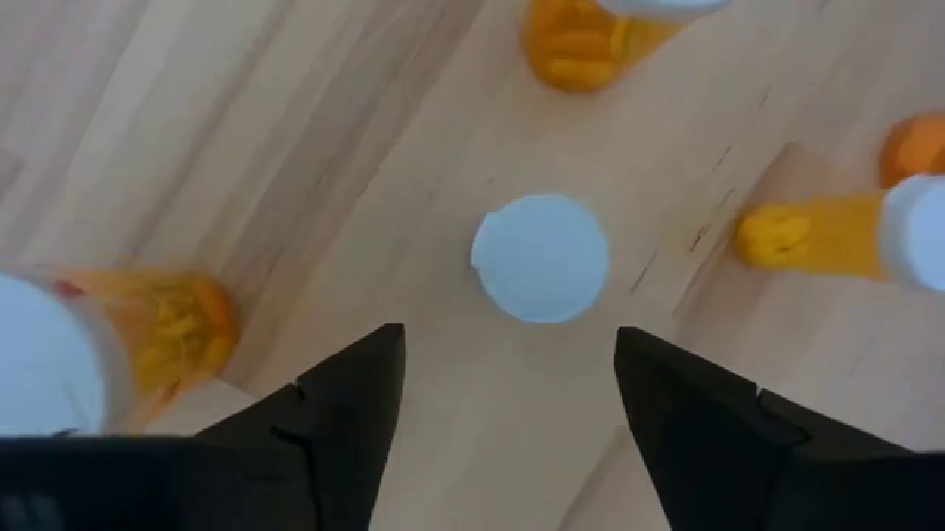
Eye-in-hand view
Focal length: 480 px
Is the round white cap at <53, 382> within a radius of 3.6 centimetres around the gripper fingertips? no
